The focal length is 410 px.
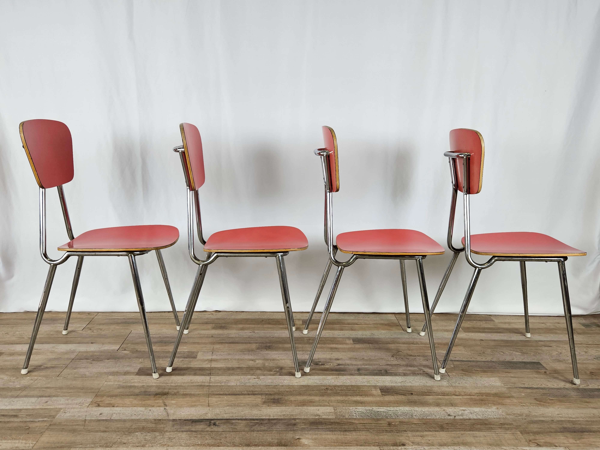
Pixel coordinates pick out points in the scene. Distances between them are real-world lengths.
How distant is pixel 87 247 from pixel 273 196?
0.96m

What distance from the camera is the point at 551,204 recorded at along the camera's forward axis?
2.20 m

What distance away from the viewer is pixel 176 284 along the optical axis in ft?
7.46

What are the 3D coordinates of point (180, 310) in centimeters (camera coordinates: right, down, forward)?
(-66, 47, 227)

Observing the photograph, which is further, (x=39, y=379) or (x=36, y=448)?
(x=39, y=379)

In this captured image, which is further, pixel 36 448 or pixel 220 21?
pixel 220 21

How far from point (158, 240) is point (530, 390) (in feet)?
5.02

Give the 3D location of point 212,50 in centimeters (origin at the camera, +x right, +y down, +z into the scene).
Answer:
(-44, -87, 205)

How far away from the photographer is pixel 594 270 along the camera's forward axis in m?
2.25

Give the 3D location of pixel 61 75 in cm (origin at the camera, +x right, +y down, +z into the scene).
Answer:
(-120, -75, 206)

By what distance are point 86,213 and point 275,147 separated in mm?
1070

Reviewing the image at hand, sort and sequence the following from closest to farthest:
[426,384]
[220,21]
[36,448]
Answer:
[36,448] → [426,384] → [220,21]

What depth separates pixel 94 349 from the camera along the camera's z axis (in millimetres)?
1821

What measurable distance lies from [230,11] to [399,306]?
69.7 inches

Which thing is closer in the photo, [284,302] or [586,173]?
[284,302]

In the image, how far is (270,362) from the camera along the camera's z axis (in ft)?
5.63

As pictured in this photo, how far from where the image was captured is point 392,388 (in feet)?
5.03

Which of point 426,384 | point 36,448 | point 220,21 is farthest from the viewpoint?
point 220,21

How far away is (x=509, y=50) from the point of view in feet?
6.72

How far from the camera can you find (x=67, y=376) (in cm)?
160

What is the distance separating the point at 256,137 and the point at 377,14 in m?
0.85

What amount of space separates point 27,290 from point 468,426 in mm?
2249

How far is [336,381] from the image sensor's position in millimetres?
1575
